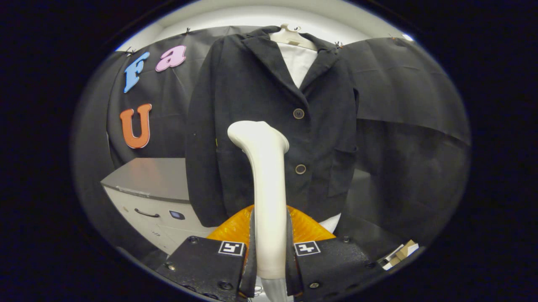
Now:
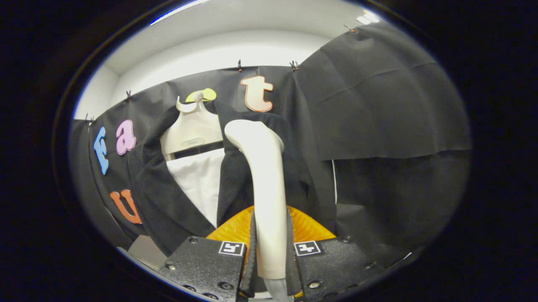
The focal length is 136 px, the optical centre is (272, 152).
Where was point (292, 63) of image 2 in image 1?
[337, 43]
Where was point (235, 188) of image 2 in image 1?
[324, 68]
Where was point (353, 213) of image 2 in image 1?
[359, 180]
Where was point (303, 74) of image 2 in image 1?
[346, 51]
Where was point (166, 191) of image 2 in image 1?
[270, 54]
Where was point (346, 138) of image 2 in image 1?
[371, 102]
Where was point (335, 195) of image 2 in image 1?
hidden
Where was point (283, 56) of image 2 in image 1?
[332, 35]
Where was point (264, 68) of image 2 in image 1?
[315, 38]
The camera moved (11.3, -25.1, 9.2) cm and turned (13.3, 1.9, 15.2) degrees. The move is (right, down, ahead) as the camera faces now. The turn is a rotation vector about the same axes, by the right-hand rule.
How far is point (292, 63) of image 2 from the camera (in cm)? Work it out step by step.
Same point in image 1: (337, 43)
Lens distortion: too large to triangulate
Depth by eye ≈ 84.5 cm
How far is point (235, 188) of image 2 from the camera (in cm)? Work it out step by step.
Same point in image 1: (324, 68)
Lens distortion: too large to triangulate
Depth by eye ≈ 19.5 cm
